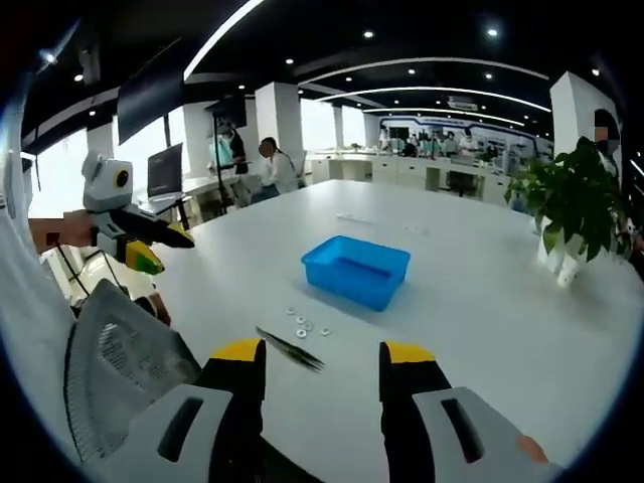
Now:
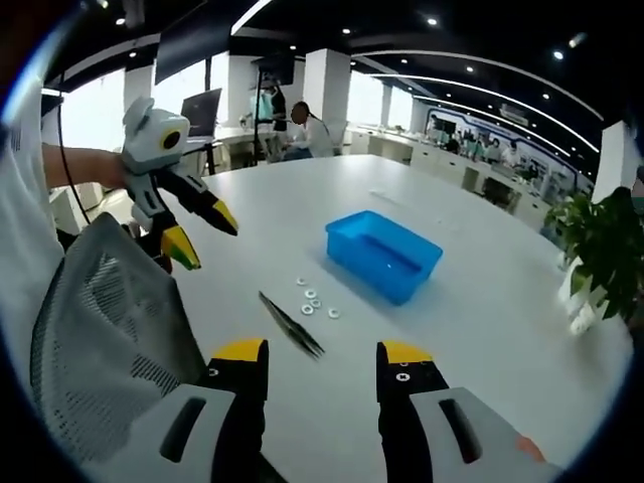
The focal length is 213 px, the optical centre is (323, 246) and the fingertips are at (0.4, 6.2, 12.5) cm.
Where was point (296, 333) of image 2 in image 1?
[296, 353]
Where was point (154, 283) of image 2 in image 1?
[159, 336]
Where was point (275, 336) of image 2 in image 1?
[278, 360]
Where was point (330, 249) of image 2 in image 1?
[310, 277]
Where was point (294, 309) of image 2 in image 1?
[290, 335]
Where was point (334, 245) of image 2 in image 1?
[312, 273]
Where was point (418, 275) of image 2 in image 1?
[391, 281]
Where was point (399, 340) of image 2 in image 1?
[397, 340]
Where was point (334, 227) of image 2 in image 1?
[309, 258]
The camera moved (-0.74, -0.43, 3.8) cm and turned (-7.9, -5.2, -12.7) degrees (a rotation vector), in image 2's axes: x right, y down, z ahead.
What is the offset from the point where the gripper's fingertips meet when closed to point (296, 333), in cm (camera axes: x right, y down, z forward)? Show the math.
In image 1: (296, 353)
Lens distortion: too large to triangulate
Estimated depth ≈ 23.3 cm
Right of the camera ≈ -3.1 cm
Down from the camera ≈ 10.1 cm
From the fingertips = (right, down, depth) - fingertips = (-3.1, 10.1, 23.3) - (0.4, 6.2, 12.5) = (-3.5, 3.9, 10.8) cm
Would the fingertips close on that exact spot? no
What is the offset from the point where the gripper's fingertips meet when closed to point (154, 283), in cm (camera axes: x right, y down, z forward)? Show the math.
In image 1: (159, 336)
Lens distortion: too large to triangulate
Estimated depth ≈ 22.5 cm
Right of the camera ≈ -23.6 cm
Down from the camera ≈ 5.1 cm
From the fingertips = (right, down, depth) - fingertips = (-23.6, 5.1, 22.5) - (0.4, 6.2, 12.5) = (-24.0, -1.1, 10.0) cm
Would the fingertips close on that exact spot? no
